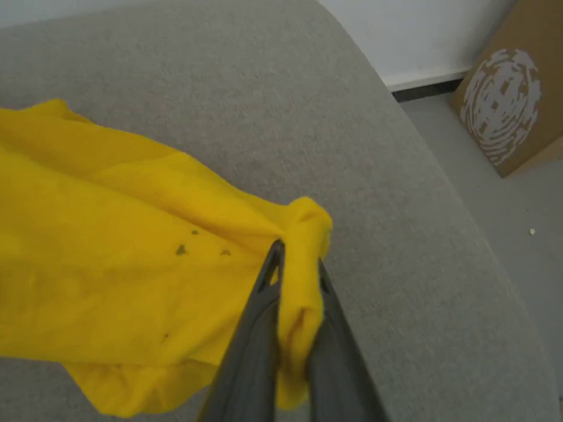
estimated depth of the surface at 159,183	164 millimetres.
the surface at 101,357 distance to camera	139 millimetres.
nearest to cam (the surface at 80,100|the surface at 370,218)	The surface at 370,218.
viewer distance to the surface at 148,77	244 millimetres.
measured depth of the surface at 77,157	180 millimetres.
